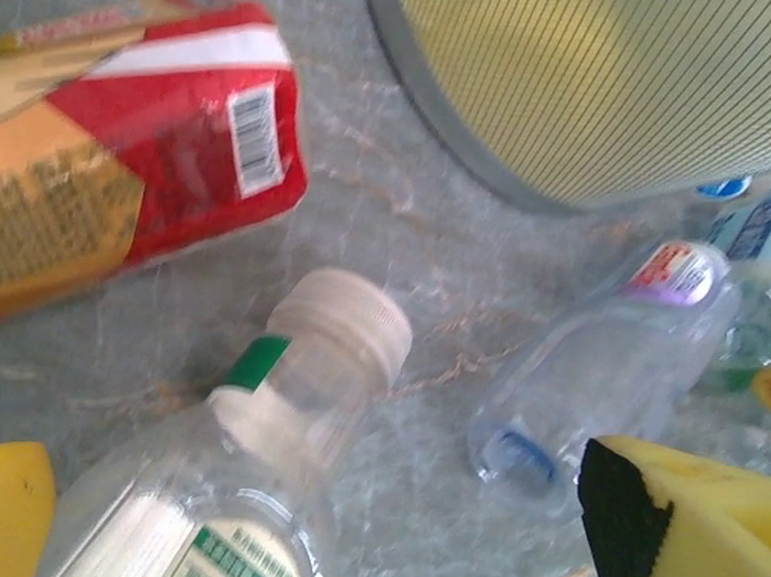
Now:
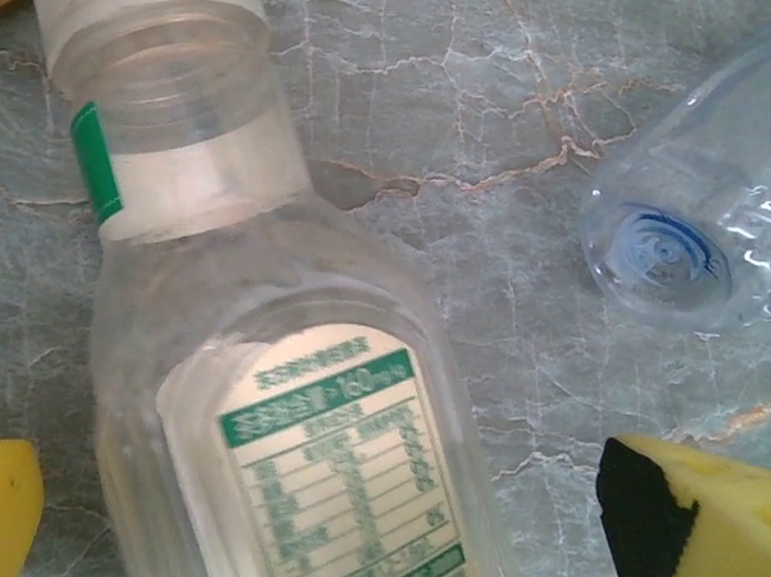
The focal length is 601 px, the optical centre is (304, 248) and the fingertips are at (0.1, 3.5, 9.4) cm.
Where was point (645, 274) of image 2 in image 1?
[509, 469]
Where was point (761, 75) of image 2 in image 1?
[587, 337]
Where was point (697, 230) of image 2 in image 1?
[544, 452]
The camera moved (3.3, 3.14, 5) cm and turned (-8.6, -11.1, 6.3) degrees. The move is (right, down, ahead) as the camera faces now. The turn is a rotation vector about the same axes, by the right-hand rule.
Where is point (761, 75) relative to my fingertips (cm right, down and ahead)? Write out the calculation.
In image 1: (587, 337)
Lens distortion: small
Without the rotation = (587, 337) rotated by (8.6, 11.1, -6.3) degrees = (747, 209)
Shift in y = 209 - 75 = 134 px
Pixels from centre = 209 - 248 = -39 px
Depth = (focal length × move down - pixels from centre × move ahead) / shift = (601 × 3.14 - (-39) × 5) / 134 = (1887.14 - (-195)) / 134 = 2082.14 / 134 = 15.5 cm
Right of the camera = (x - centre x) × depth / focal length = (761 - 304) × 15.5 / 601 = 11.8 cm
Down from the camera = (y - centre y) × depth / focal length = (75 - 248) × 15.5 / 601 = -4.5 cm
From the fingertips = (right, down, depth) - fingertips = (11.8, -4.5, 15.5) - (0.1, 3.5, 9.4) = (11.7, -8.0, 6.1) cm
If I closed now, would that point be between the fingertips? no
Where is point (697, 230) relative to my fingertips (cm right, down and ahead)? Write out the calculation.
In image 1: (544, 452)
Lens distortion: small
Without the rotation = (544, 452) rotated by (8.6, 11.1, -6.3) degrees = (698, 336)
Shift in y = 336 - 230 = 106 px
Pixels from centre = 336 - 248 = 88 px
Depth = (focal length × move down - pixels from centre × move ahead) / shift = (601 × 3.14 - 88 × 5) / 106 = (1887.14 - 440) / 106 = 1447.14 / 106 = 13.7 cm
Right of the camera = (x - centre x) × depth / focal length = (697 - 304) × 13.7 / 601 = 9.0 cm
Down from the camera = (y - centre y) × depth / focal length = (230 - 248) × 13.7 / 601 = -0.4 cm
From the fingertips = (right, down, depth) - fingertips = (9.0, -0.4, 13.7) - (0.1, 3.5, 9.4) = (8.9, -3.9, 4.3) cm
If I closed now, would that point be between the fingertips? no
